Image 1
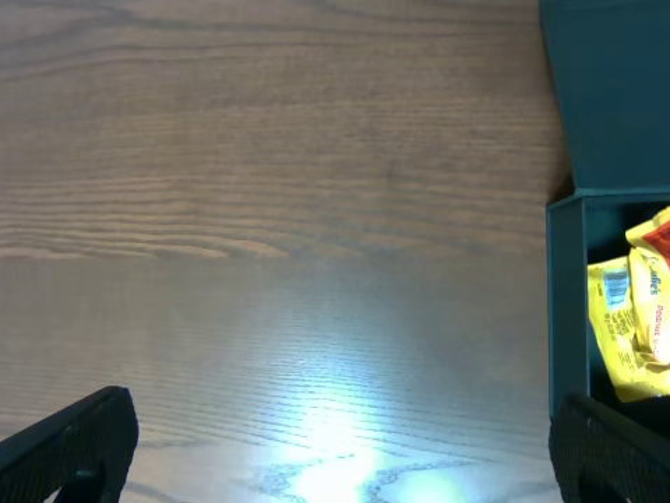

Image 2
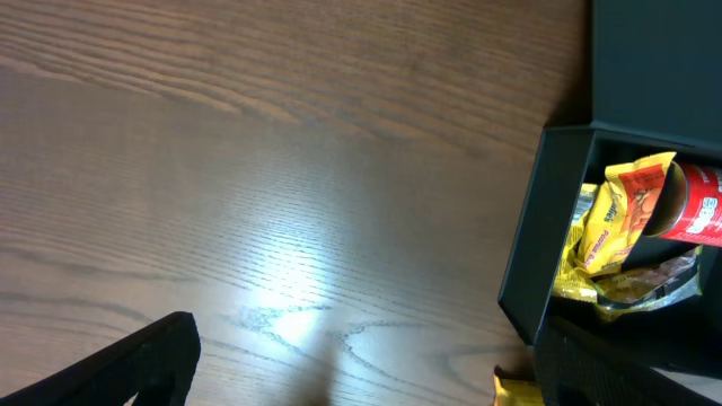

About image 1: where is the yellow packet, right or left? Right
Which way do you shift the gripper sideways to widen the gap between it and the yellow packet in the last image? Left
